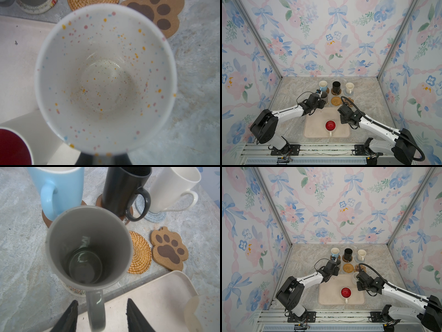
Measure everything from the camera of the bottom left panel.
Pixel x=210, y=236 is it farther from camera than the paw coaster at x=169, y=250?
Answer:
yes
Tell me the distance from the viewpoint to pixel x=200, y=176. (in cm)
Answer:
23.2 cm
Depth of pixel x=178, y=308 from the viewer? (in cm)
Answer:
21.8 cm
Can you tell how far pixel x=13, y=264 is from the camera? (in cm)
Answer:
15.4 cm
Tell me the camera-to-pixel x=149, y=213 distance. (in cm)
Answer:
30.2 cm
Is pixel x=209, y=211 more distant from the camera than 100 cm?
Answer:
no
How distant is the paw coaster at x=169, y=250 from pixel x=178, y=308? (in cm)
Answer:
13.0 cm
